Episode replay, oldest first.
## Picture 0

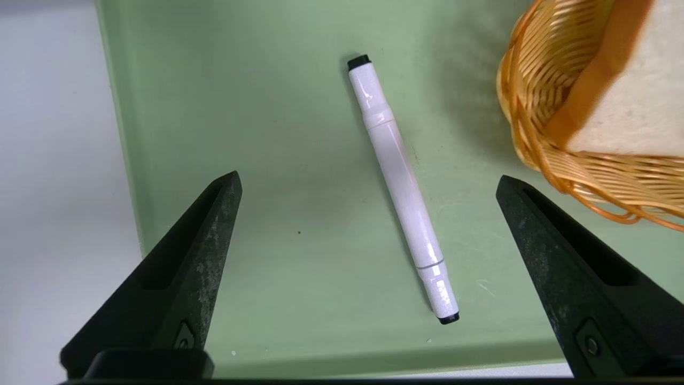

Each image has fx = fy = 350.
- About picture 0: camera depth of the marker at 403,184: 182 millimeters
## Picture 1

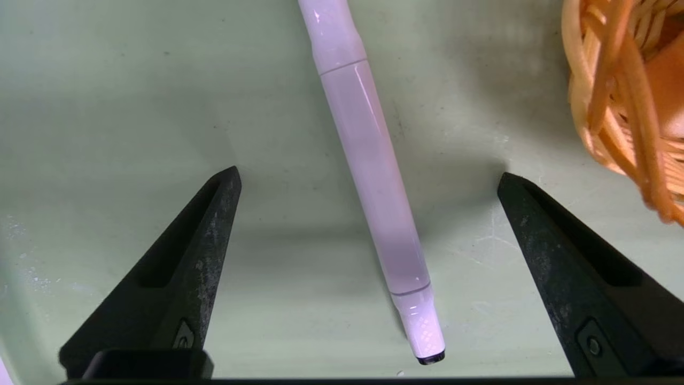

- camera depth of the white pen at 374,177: 111 millimeters
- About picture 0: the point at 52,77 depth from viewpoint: 197 millimeters
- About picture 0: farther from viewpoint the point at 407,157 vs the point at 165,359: the point at 407,157
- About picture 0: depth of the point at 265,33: 188 millimeters
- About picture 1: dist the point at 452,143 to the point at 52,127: 141 millimeters
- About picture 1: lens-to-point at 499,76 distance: 116 millimeters
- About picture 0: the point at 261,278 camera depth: 206 millimeters
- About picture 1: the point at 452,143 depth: 123 millimeters
